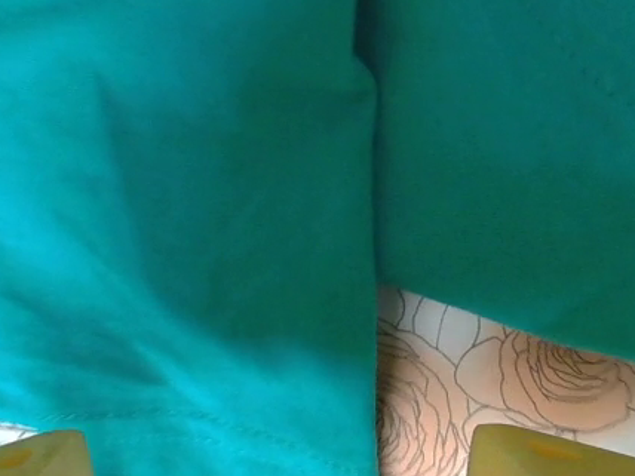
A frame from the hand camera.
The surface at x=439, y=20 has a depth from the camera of 10.5cm.
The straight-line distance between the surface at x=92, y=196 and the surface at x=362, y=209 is 5.3cm.
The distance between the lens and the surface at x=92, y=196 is 11.1cm.
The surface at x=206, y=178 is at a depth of 10.9cm.
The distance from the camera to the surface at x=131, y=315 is 11.8cm.
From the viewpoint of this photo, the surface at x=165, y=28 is 10.5cm away.
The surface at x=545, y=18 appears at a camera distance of 10.5cm.
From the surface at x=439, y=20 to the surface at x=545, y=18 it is 1.8cm.
